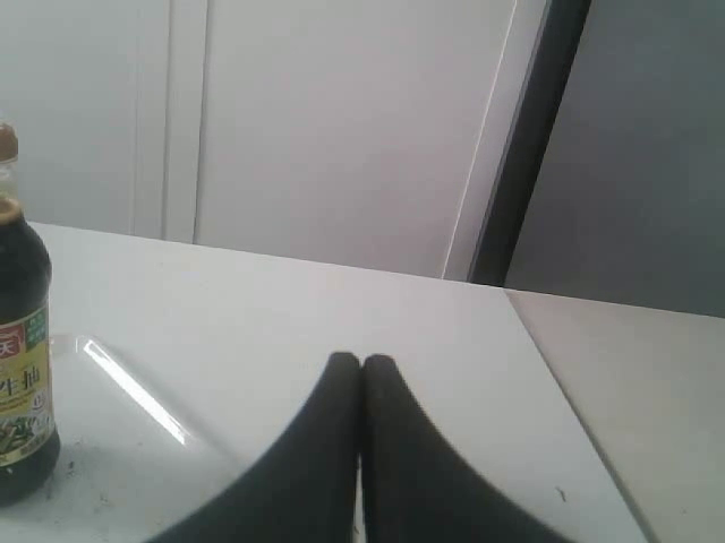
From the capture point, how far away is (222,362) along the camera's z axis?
0.52 meters

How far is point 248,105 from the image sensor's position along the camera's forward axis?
3.578ft

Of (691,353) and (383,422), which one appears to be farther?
(691,353)

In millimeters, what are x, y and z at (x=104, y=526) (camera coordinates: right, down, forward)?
(-158, 172, 347)

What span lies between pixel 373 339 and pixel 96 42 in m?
0.82

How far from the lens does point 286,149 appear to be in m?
1.12

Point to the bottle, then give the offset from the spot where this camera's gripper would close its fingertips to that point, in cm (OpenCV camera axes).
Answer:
(22,375), offset (-19.0, 4.0, 19.8)

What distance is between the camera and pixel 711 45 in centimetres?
92.4

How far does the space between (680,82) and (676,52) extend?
0.160 feet

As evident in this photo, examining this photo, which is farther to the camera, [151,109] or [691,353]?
[151,109]

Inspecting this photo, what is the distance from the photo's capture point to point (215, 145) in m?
1.12

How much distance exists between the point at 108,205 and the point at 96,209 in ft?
0.09

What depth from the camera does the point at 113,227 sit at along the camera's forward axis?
3.887ft

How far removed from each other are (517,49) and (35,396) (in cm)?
99.2

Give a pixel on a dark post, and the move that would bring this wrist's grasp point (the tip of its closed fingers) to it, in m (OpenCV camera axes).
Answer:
(530, 136), offset (0.331, -0.249, 0.969)

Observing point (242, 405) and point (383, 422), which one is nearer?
point (383, 422)

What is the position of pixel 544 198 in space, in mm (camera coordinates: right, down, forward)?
(365, -98, 1115)

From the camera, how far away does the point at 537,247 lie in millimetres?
1144

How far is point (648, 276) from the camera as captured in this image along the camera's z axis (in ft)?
3.54
